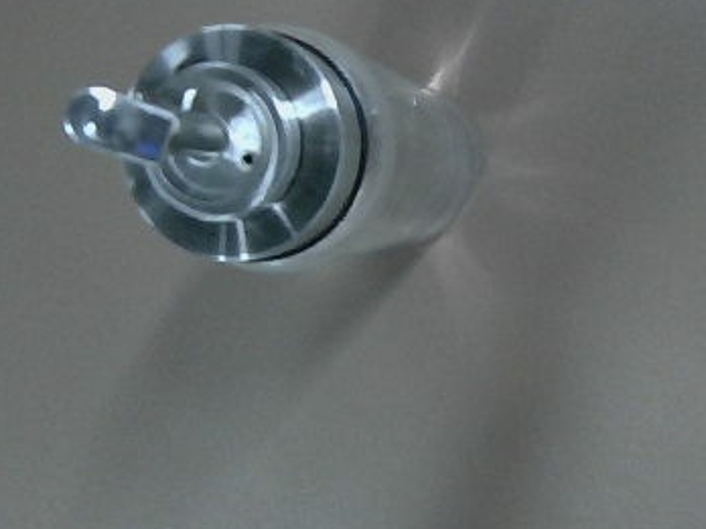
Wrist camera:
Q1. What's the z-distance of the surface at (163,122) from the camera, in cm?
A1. about 16.7 cm

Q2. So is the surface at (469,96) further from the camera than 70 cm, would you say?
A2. no

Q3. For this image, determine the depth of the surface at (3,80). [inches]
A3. about 15.9 in

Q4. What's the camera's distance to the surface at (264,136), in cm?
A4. about 19.5 cm

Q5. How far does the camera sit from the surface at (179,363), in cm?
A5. about 39.7 cm

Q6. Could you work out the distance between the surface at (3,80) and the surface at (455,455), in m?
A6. about 0.241 m

